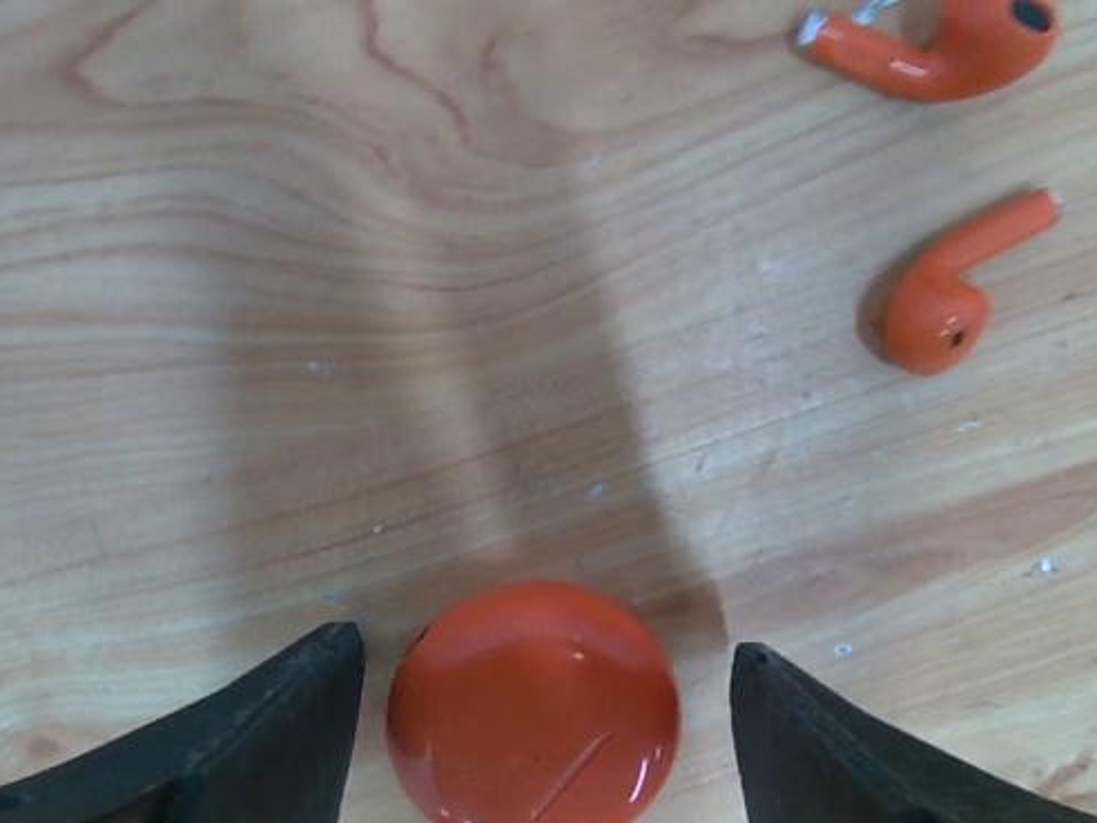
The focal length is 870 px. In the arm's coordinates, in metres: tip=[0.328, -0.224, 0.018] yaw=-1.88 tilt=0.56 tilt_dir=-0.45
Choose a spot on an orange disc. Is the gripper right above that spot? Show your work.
Orange disc: at (534, 712)
Where the gripper would land: (540, 651)
Gap right in the image ≈ -0.002 m
Gap up in the image ≈ -0.004 m
Image right, in the arm's axes = (cos(yaw), sin(yaw)) = (cos(-1.88), sin(-1.88)) = (-0.304, -0.953)
Image up, in the arm's axes = (-sin(yaw), cos(yaw)) = (0.953, -0.304)
Move = gap right × image right + gap up × image up = -0.002 × (-0.304, -0.953) + (-0.004) × (0.953, -0.304) = (-0.003, 0.003) m
Target = tip + move = (0.328, -0.224) + (-0.003, 0.003) = (0.325, -0.221) m
Distance to move = √((-0.003)² + 0.003²) = 0.004 m
Lined up (within 0.02 m)? 0.004 < 0.02, so yes
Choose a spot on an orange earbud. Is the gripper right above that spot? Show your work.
Orange earbud: at (988, 43)
Where the gripper would land: (540, 651)
Gap right in the image ≈ 0.057 m
Gap up in the image ≈ 0.093 m
Image right, in the arm's axes = (cos(yaw), sin(yaw)) = (cos(-1.88), sin(-1.88)) = (-0.304, -0.953)
Image up, in the arm's axes = (-sin(yaw), cos(yaw)) = (0.953, -0.304)
Move = gap right × image right + gap up × image up = 0.057 × (-0.304, -0.953) + 0.093 × (0.953, -0.304) = (0.071, -0.083) m
Target = tip + move = (0.328, -0.224) + (0.071, -0.083) = (0.399, -0.307) m
Distance to move = √(0.071² + (-0.083)²) = 0.109 m
Lined up (within 0.02 m)? 0.109 ≥ 0.02, so no
